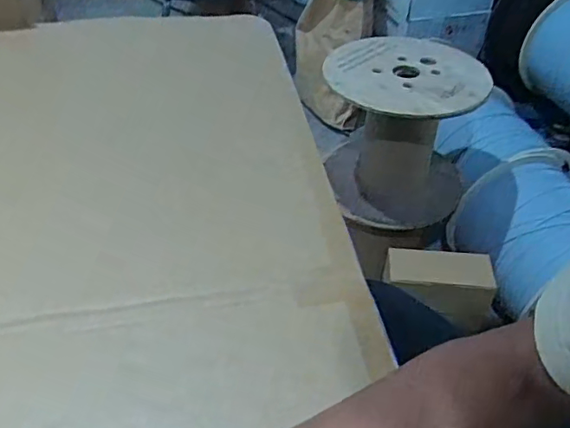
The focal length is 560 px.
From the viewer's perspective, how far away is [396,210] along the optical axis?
131.0 cm

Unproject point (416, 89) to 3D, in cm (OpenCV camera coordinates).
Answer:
(26.4, -25.0, 113.0)

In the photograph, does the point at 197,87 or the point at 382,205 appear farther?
the point at 382,205

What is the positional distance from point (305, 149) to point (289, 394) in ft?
1.108

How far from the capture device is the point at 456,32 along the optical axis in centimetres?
198.3

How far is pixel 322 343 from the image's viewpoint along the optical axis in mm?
481

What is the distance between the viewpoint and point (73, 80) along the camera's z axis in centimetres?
90.9

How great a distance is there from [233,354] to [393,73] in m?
0.862

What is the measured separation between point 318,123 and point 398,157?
76.9cm

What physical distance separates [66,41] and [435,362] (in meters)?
0.793

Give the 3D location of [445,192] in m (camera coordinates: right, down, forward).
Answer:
(0.389, -0.051, 1.360)

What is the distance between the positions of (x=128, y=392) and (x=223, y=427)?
8.1 centimetres

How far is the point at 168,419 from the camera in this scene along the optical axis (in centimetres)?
43.4

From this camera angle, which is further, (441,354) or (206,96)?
(206,96)

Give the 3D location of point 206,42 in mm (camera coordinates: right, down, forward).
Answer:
(-139, -305, 996)

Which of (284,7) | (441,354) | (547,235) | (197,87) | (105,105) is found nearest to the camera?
(441,354)

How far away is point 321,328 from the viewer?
49.1cm

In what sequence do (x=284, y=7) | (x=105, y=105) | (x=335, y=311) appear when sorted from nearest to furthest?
(x=335, y=311) < (x=105, y=105) < (x=284, y=7)

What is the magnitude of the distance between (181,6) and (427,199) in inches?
51.16

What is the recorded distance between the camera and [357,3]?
1.914 metres

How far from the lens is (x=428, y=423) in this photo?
1.186ft

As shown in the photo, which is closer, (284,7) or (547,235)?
(547,235)

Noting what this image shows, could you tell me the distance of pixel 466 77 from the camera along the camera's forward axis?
1165 millimetres
